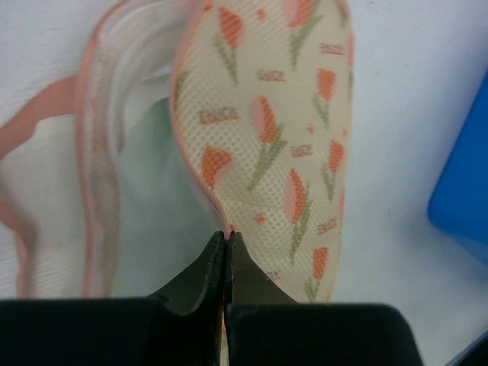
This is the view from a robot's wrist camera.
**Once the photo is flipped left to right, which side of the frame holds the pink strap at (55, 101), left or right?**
right

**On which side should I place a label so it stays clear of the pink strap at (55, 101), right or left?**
right

